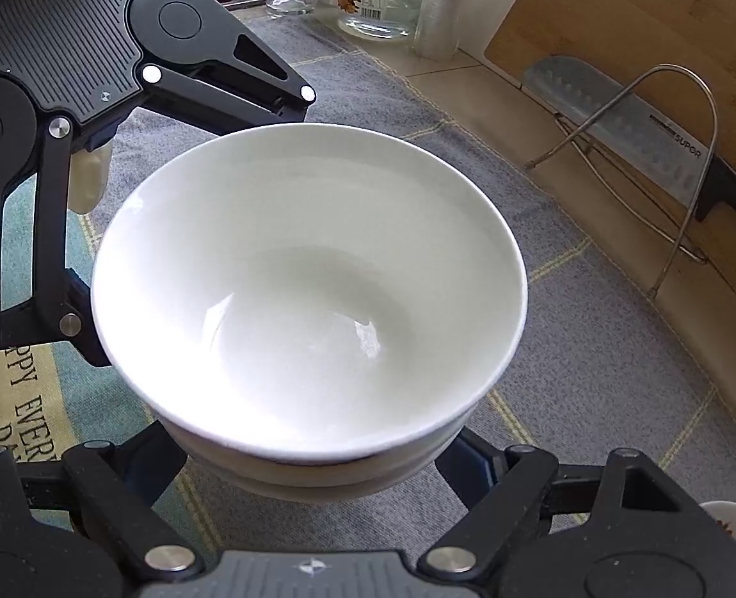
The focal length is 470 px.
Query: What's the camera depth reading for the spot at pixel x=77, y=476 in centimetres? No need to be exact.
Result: 7 centimeters
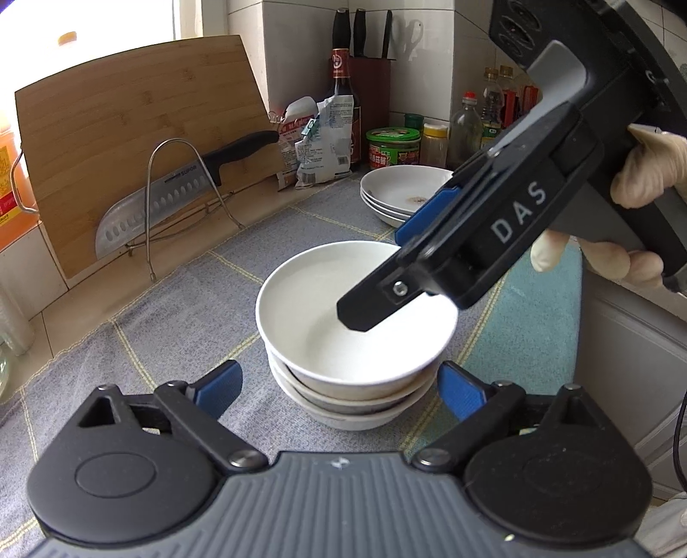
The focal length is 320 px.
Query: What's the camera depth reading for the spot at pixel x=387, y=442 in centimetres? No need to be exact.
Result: 20 centimeters
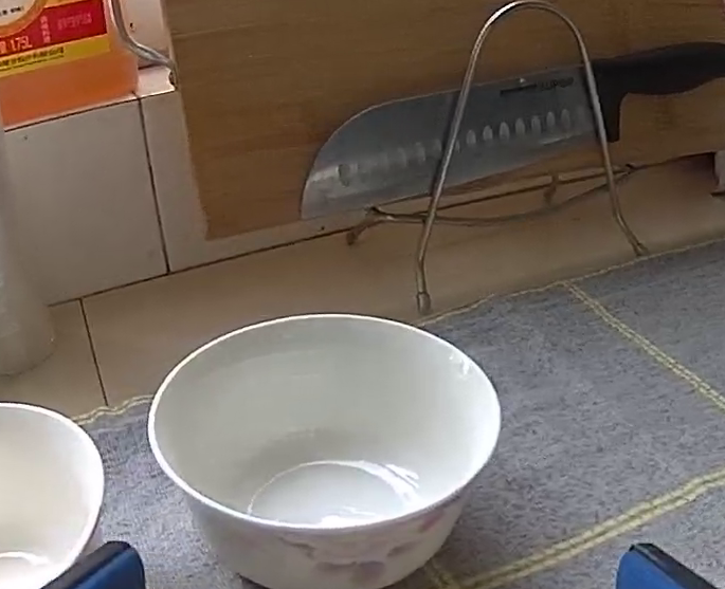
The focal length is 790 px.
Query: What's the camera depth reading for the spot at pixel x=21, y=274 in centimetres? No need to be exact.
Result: 37 centimeters
